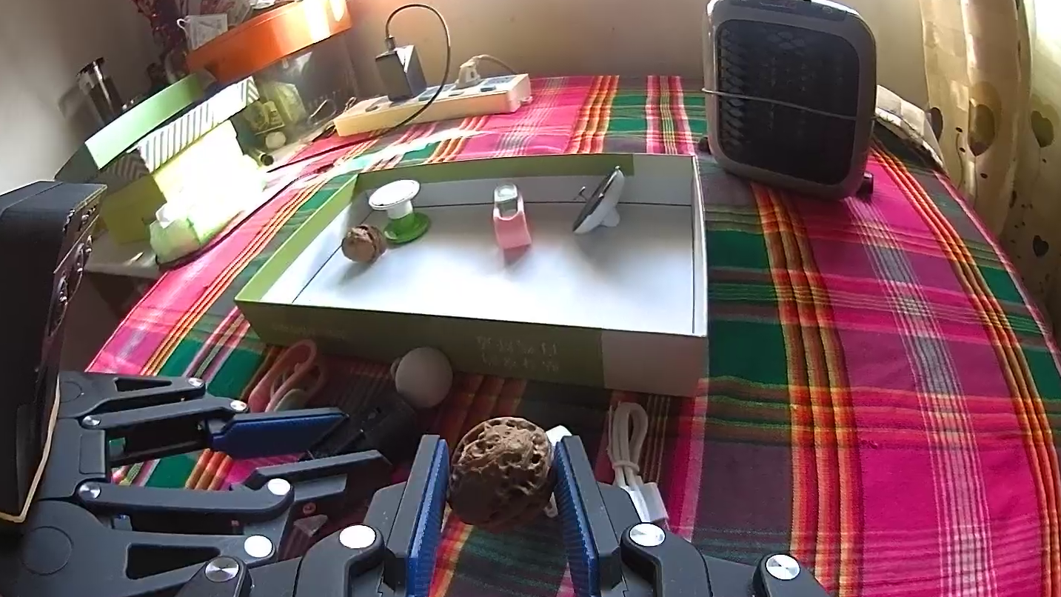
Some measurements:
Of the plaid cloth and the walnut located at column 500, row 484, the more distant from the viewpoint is the plaid cloth.
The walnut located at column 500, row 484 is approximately 2.4 cm in width.
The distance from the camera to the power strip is 44.1 cm.
